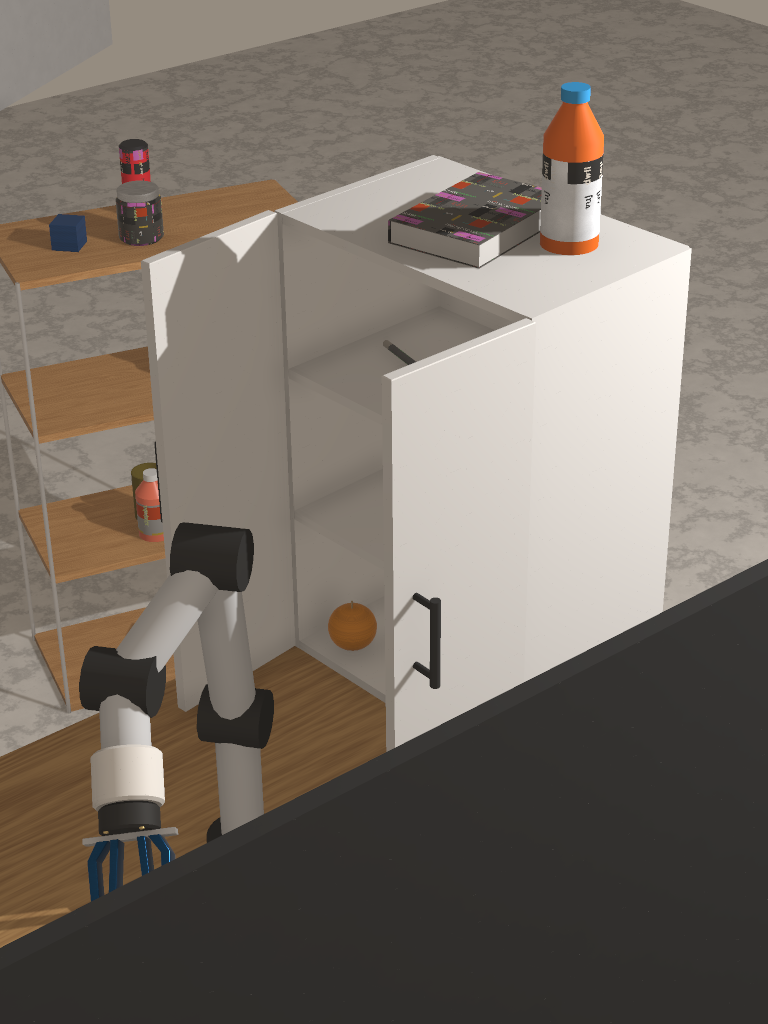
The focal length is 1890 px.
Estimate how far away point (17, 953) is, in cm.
137.9
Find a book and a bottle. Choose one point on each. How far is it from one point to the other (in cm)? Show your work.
Book: pixel (470, 220), depth ≈ 200.3 cm
Bottle: pixel (572, 176), depth ≈ 194.3 cm
Difference in the image plane ≈ 10.9 cm
Depth difference = 200.3 - 194.3 = 6.0 cm
Straight-line distance = √(difference in the image plane² + depth difference²) = √(10.9² + 6.0²) = 12.4 cm
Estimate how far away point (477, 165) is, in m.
6.237
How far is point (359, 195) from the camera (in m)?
2.139
